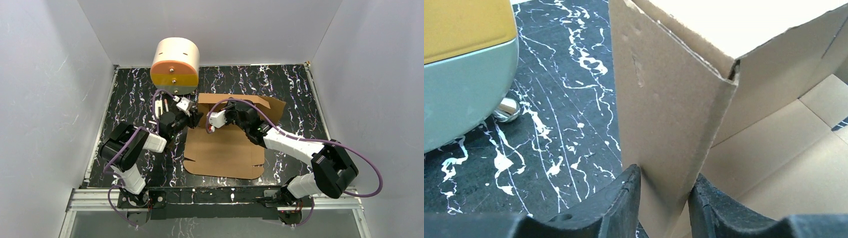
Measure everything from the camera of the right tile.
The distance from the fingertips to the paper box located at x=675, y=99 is 0.069 m.
